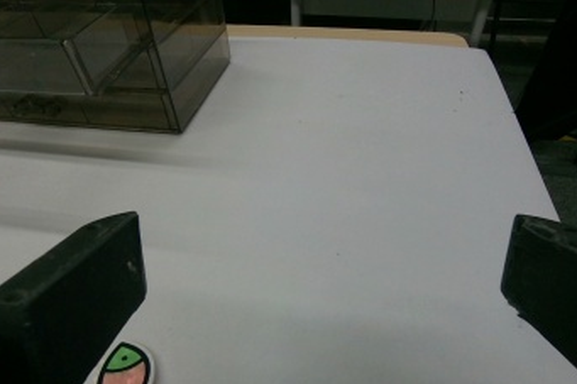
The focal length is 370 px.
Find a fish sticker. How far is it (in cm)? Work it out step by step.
Position in the image: (126, 376)
Opposite edges: (100, 373), (153, 373)
Apparent span = 153 − 100 = 53 px
Physical span ≈ 2.2 cm
Depth = focal length × physical span / apparent span = 370 × 2.2 / 53 = 15.4 cm
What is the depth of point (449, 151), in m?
0.260
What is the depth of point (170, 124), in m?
0.283
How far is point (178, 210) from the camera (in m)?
0.230
